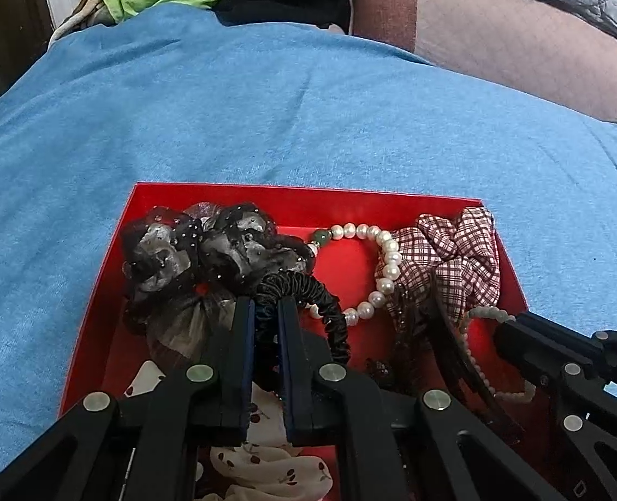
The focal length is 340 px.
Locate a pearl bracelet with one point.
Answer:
[390,260]

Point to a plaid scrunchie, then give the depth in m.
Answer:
(454, 260), 0.180 m

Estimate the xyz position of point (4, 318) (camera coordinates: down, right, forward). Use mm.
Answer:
(51, -195, 148)

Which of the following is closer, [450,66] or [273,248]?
[273,248]

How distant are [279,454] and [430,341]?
0.085m

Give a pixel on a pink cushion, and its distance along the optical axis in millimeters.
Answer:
(515,34), 405 millimeters

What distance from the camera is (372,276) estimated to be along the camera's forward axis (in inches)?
7.96

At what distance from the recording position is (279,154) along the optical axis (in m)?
0.265

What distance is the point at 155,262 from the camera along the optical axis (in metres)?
0.137

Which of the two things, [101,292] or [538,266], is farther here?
[538,266]

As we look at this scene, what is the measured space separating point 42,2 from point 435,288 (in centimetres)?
111.1

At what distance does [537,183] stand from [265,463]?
0.345 meters

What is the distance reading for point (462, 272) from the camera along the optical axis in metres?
0.178

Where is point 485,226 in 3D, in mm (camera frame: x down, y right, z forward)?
(-13, 110, 187)

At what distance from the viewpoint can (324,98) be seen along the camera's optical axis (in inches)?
12.98

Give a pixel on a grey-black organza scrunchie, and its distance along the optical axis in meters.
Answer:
[183, 248], 0.143 meters

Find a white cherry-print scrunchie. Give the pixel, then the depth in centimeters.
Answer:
[262, 483], 9.6 centimeters

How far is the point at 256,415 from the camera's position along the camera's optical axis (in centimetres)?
11.4

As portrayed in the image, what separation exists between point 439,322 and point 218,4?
1.891 ft

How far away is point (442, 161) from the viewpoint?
0.288 metres

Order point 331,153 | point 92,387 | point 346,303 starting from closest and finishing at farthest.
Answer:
1. point 92,387
2. point 346,303
3. point 331,153

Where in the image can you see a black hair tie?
(314,296)

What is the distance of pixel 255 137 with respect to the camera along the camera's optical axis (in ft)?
0.908
